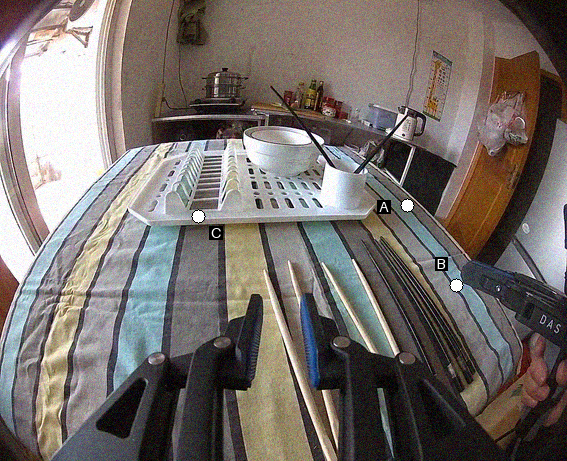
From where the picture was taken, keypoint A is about 40 centimeters away.
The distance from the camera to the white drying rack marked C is 26 centimeters.
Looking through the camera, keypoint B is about 24 centimeters away.
